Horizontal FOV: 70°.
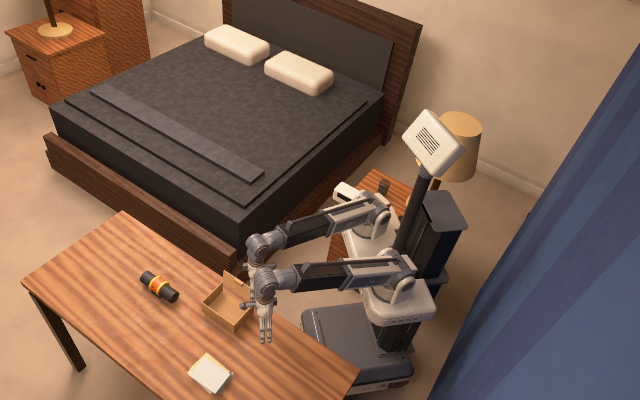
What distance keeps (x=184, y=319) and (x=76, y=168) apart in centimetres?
184.2

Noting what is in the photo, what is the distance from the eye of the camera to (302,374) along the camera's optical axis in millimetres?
1829

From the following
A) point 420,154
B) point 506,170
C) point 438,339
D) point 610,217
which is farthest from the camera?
point 506,170

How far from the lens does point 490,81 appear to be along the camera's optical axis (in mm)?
3659

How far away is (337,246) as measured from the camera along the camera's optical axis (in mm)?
2880

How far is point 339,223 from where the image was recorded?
1857mm

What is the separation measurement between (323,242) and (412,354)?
0.988m

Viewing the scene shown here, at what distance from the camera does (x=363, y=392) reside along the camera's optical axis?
2.535 metres

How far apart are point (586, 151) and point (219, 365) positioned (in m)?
1.589

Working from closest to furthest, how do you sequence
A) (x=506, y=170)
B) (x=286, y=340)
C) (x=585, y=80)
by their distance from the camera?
(x=286, y=340), (x=585, y=80), (x=506, y=170)

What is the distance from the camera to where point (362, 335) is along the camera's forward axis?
8.390 feet

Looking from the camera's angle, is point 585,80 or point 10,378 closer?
point 10,378

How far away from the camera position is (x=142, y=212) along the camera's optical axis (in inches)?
118.15

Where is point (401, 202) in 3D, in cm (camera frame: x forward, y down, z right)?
(284.4, 1.5, 50.4)

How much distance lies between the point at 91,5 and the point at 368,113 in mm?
2518

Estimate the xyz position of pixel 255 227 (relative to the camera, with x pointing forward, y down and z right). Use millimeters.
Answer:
(2827, 169, -397)

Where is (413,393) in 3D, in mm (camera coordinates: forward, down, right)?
(2627, 1106, 534)

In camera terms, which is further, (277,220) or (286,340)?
(277,220)

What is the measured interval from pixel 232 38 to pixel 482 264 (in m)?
2.668

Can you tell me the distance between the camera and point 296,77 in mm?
3531

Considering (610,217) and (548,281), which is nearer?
(610,217)

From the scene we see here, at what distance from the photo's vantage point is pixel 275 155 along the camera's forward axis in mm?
3006

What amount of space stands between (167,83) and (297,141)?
113.7 centimetres
